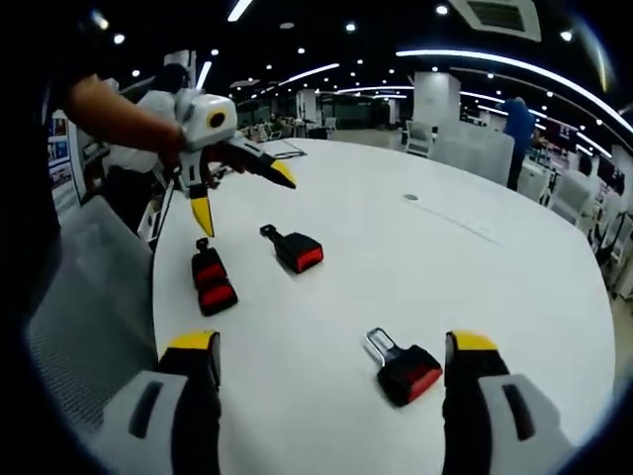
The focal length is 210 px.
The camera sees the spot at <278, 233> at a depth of 380 millimeters.
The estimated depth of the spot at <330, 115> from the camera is 5302 millimeters.
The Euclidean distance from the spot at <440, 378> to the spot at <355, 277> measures 176 millimeters.
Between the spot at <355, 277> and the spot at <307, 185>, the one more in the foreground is the spot at <355, 277>.
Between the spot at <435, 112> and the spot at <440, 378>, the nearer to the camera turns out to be the spot at <440, 378>.
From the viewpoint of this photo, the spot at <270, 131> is 4502 millimeters away.
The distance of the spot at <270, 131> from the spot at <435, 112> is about 3953 millimeters.
